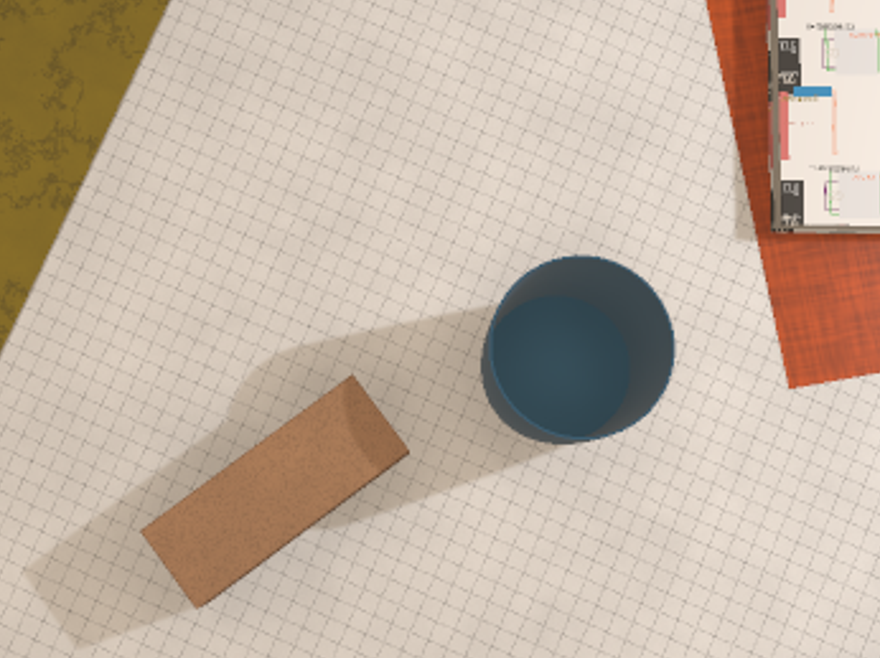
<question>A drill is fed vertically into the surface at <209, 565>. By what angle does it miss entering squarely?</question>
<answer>0 degrees</answer>
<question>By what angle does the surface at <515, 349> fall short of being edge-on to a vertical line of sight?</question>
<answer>90 degrees</answer>
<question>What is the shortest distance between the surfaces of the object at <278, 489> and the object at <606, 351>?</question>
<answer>5 cm</answer>
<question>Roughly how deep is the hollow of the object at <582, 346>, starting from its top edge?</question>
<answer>9 cm</answer>
